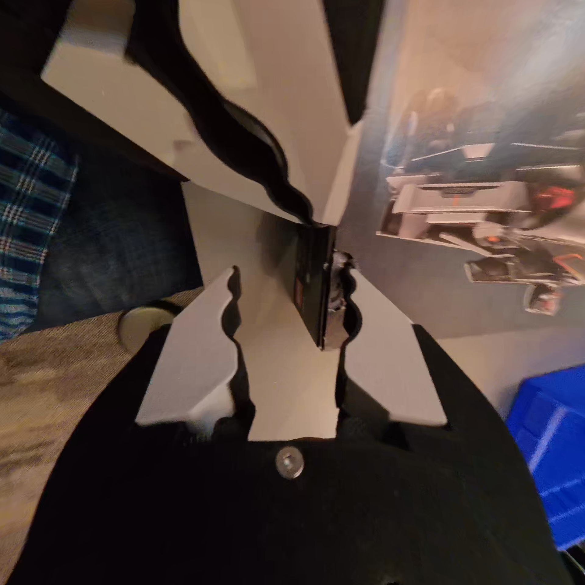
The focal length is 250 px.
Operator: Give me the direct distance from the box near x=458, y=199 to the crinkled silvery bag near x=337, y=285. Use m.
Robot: 0.087 metres
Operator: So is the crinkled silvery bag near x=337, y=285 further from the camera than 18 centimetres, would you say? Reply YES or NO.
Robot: NO
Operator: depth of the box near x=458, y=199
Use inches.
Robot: 5.6 inches
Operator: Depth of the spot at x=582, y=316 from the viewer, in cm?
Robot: 20.5 centimetres
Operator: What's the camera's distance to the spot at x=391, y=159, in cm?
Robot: 12.3 centimetres
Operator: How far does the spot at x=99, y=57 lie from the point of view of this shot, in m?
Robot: 0.050 metres
